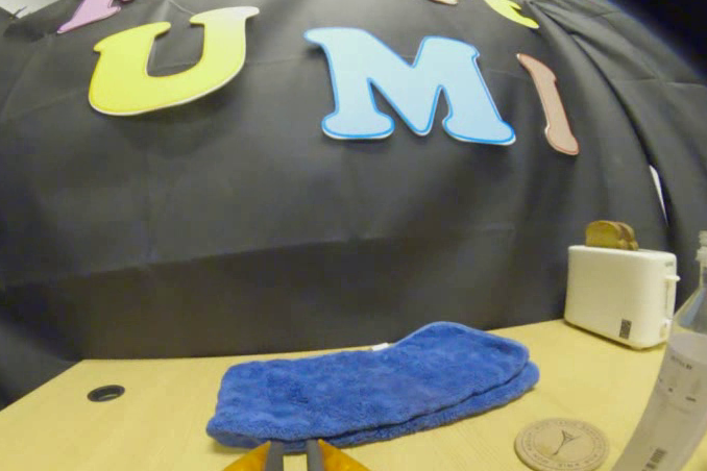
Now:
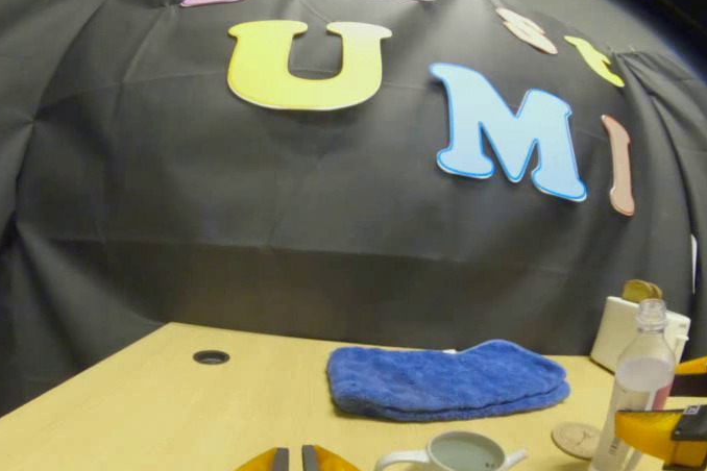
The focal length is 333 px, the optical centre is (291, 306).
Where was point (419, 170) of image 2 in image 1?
[305, 145]
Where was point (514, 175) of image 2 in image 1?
[421, 128]
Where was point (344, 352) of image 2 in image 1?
[238, 370]
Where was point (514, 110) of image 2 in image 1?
[409, 61]
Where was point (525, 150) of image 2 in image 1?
[429, 99]
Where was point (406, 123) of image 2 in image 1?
[283, 98]
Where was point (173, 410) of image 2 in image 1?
[48, 458]
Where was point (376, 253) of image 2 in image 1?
[269, 247]
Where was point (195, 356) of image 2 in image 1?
[90, 395]
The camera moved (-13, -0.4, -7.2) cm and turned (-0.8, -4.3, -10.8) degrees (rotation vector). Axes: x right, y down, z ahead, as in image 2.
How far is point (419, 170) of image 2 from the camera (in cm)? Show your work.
Same point in image 1: (305, 145)
Lens distortion: too large to triangulate
Depth ≈ 54.7 cm
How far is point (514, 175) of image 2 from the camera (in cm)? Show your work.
Same point in image 1: (421, 128)
Lens distortion: too large to triangulate
Depth ≈ 51.9 cm
